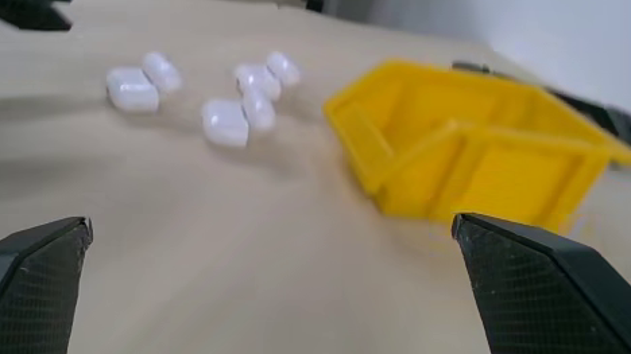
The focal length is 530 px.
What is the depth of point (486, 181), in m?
0.35
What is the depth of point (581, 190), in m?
0.37
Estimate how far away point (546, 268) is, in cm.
7.5
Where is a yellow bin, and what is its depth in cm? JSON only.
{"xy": [442, 144], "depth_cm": 32.7}
